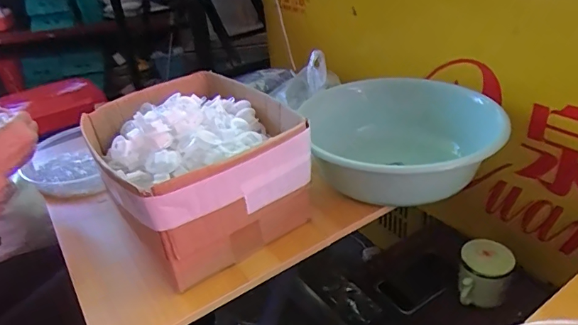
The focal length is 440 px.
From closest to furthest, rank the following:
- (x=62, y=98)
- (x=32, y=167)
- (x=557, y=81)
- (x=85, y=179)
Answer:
(x=85, y=179), (x=32, y=167), (x=557, y=81), (x=62, y=98)

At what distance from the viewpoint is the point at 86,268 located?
599 mm

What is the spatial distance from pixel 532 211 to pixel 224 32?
3.389 feet

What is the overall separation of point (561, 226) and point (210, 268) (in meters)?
0.557

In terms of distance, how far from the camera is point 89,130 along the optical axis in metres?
0.650

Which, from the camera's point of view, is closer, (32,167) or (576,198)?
(576,198)

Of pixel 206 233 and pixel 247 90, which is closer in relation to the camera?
pixel 206 233

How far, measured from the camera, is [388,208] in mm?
641

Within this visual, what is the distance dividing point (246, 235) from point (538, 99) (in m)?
0.721

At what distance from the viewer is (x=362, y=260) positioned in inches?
49.36

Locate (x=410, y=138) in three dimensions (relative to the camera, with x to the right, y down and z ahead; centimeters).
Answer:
(20.6, -4.1, 74.9)

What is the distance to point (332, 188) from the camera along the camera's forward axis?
661 mm

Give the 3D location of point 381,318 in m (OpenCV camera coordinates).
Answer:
(0.214, 0.362, 1.024)

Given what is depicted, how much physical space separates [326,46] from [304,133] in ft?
2.095

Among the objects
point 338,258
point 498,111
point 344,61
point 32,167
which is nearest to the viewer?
point 498,111

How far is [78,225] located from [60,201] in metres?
0.081

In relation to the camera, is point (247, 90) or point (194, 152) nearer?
point (194, 152)

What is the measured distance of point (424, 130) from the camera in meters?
0.737

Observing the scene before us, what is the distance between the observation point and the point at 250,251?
1.847ft

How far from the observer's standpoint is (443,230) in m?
0.904

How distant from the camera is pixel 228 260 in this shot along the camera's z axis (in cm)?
54.7

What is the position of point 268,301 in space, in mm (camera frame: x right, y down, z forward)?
(-51, 338, 1078)

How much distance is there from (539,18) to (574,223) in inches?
15.88
